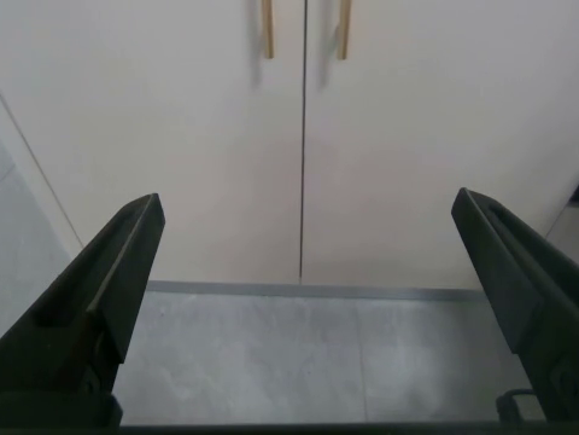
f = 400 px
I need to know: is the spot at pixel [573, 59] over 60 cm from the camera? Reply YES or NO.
NO
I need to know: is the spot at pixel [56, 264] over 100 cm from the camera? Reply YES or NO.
NO
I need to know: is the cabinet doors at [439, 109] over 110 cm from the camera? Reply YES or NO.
NO
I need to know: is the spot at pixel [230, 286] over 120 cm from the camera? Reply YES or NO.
NO
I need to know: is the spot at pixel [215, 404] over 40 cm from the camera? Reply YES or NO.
YES
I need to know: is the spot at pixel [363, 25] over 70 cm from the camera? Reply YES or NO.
NO
